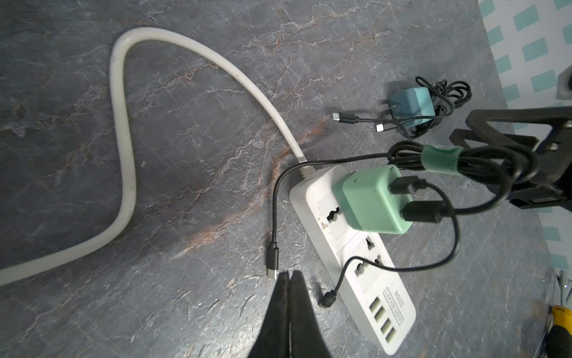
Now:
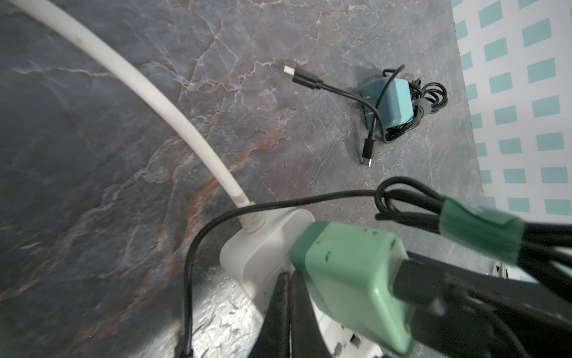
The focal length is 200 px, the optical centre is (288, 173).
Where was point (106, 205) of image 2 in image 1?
[237, 156]
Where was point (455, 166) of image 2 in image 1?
hidden
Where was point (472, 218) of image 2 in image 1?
[436, 151]
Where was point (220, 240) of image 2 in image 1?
[289, 185]
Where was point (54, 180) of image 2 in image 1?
[218, 141]
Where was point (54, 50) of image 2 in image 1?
[219, 81]
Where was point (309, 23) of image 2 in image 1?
[345, 50]
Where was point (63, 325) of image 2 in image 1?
[220, 210]
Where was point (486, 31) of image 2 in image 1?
[523, 34]
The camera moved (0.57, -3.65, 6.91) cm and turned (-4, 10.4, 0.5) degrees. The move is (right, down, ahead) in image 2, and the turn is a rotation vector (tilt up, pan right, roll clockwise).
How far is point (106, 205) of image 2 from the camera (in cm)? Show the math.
Match in image 1: (237, 156)
Lens distortion: small
Without the rotation = (237, 156) rotated by (4, -10.4, -0.5) degrees = (195, 141)
Disparity in x = 195 - 106 = 89 px
Pixels from centre = 195 - 288 = -93 px
Depth = (focal length × move right - pixels from centre × move ahead) / disparity = (200 × 0.57 - (-93) × 6.91) / 89 = (114 - (-642.63)) / 89 = 756.63 / 89 = 8.5 cm
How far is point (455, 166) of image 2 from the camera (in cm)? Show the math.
Match in image 1: hidden, so can't triangulate
Estimated depth ≈ 32.2 cm
